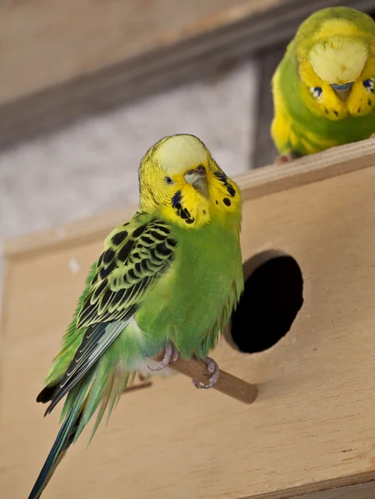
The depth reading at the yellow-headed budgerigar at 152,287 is 24.8 inches.
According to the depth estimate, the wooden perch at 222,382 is 24.8 inches from the camera.
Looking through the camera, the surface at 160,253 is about 24.8 inches away.
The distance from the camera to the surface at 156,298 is 24.7 inches.
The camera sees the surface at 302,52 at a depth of 28.3 inches.
